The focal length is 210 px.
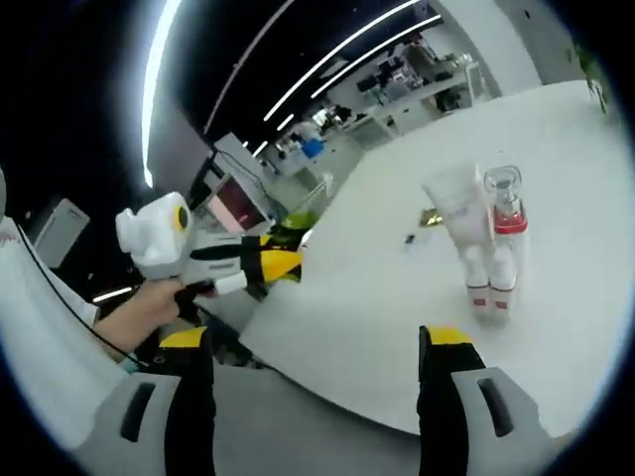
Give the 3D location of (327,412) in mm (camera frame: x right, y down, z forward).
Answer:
(21, 259, 236)

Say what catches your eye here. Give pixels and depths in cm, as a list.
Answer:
- table (367,297): 37.3 cm

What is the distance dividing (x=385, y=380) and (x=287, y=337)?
267mm

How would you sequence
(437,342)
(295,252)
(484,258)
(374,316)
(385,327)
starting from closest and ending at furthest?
(437,342) < (484,258) < (295,252) < (385,327) < (374,316)

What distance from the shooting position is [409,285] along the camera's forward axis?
32.6 centimetres

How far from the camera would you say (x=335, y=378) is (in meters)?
0.279

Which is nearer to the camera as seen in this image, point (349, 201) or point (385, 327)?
point (385, 327)

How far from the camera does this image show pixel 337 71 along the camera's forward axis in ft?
13.101

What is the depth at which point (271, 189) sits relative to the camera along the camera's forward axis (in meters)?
3.960

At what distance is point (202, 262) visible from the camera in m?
0.197

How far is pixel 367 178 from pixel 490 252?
0.758 meters

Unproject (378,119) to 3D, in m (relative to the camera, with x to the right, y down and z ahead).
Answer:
(0.591, -1.100, 1.646)

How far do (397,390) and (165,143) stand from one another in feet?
3.142

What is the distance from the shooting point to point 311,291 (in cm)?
51.9

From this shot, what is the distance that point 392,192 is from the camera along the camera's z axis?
0.607 m

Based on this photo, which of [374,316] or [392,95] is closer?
[374,316]

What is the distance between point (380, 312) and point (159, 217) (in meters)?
0.337

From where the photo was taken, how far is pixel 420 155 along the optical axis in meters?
0.663
